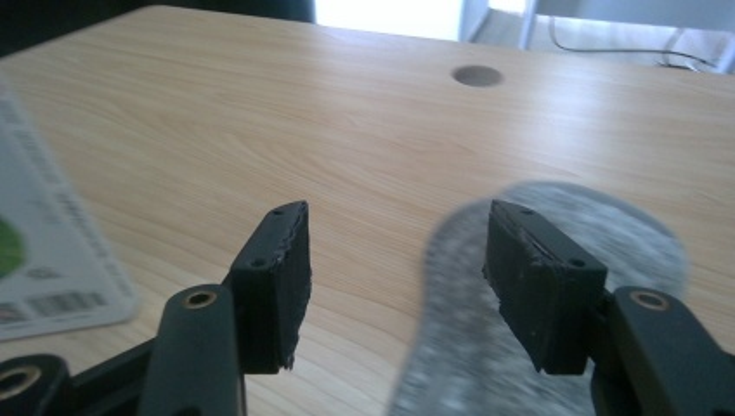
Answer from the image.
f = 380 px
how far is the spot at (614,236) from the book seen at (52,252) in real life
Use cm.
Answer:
About 28.4 cm apart.
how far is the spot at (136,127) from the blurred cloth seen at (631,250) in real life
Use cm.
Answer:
About 38.5 cm apart.
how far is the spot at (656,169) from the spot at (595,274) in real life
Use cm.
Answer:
About 25.6 cm apart.
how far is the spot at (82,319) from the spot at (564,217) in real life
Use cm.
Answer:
About 27.1 cm apart.
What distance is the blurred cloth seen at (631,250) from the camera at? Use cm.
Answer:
Roughly 21.1 cm.
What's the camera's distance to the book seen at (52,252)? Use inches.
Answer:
About 6.3 in from the camera.
